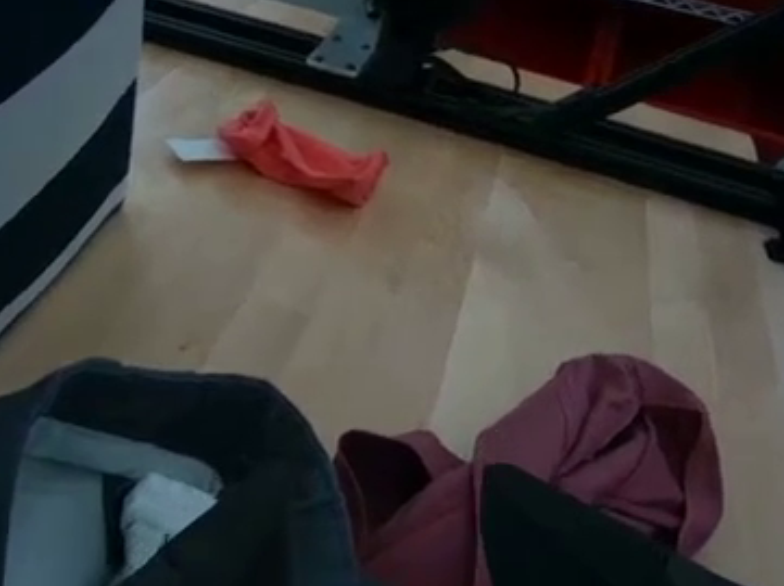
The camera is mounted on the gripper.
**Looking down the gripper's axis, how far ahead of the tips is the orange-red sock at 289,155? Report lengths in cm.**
44.7 centimetres.

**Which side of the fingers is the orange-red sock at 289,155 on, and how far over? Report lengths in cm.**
Left: 3.9 centimetres.

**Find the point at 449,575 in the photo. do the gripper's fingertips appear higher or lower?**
Higher.

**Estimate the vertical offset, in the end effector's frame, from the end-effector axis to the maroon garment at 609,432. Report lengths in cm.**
Down: 8.6 centimetres.

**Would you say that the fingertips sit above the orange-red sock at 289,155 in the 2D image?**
No.

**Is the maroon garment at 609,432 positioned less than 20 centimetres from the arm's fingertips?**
No.

